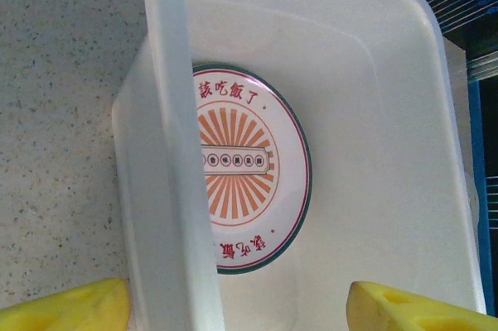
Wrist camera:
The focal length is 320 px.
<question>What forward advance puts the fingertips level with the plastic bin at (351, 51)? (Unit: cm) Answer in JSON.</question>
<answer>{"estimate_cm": 22.6}</answer>
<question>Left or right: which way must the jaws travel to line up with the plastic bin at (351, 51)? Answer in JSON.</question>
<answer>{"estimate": "right"}</answer>
